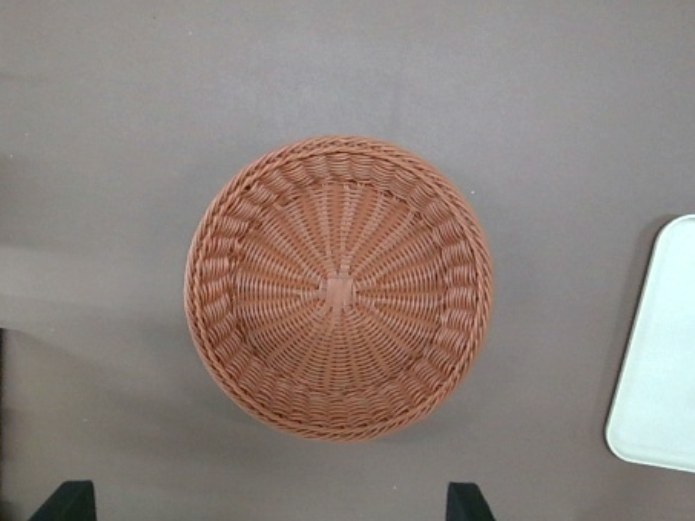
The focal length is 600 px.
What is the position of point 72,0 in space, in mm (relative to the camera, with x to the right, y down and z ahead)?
(-272, -256, 591)

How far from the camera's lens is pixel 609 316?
627mm

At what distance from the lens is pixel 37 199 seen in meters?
0.61

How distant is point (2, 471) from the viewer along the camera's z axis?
2.093 feet

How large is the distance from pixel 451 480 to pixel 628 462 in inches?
7.52

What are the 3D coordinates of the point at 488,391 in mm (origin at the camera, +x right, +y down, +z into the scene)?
(150, 140, 634)

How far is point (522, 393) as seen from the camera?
2.080ft

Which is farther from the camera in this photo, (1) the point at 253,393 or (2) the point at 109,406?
(2) the point at 109,406

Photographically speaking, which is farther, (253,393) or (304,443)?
(304,443)

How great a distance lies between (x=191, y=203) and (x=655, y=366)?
51.4 cm

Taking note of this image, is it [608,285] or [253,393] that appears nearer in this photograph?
[253,393]

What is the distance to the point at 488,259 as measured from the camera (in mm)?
566

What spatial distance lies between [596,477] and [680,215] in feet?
0.95

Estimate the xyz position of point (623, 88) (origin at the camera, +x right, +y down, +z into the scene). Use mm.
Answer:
(269, -167, 604)

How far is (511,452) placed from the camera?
64.0 centimetres

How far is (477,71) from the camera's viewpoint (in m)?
0.60

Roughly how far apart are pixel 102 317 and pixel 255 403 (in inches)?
7.71

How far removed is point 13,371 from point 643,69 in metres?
0.72

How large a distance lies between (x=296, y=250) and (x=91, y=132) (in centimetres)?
24.2

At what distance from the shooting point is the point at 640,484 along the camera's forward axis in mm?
645

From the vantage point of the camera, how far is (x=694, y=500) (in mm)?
648
